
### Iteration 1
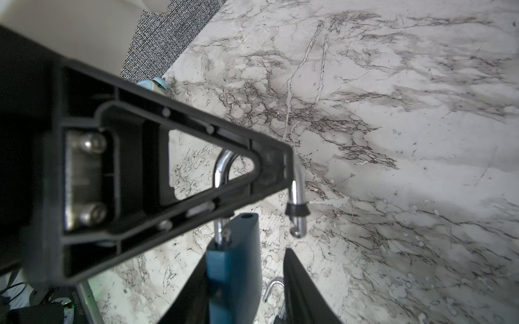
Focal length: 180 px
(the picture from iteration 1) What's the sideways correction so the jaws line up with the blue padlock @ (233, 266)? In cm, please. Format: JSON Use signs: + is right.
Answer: {"right_cm": -0.7}

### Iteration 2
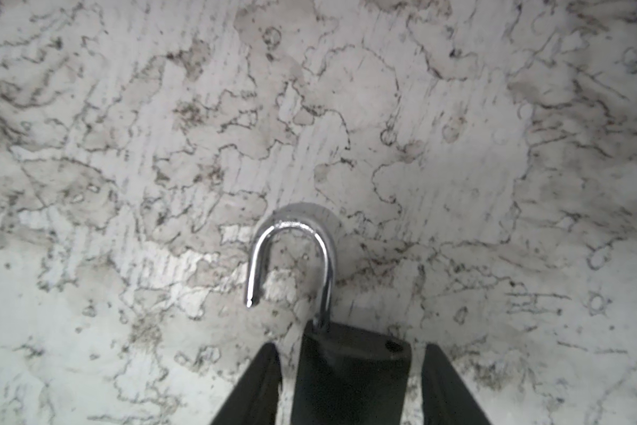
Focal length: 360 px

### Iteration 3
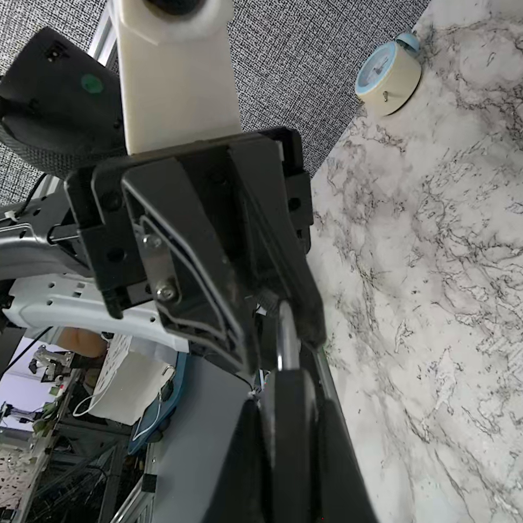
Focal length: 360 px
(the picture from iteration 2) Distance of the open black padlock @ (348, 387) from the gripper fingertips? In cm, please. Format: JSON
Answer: {"result_cm": 0.5}
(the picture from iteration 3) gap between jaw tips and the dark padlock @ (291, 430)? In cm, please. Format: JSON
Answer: {"result_cm": 2.2}
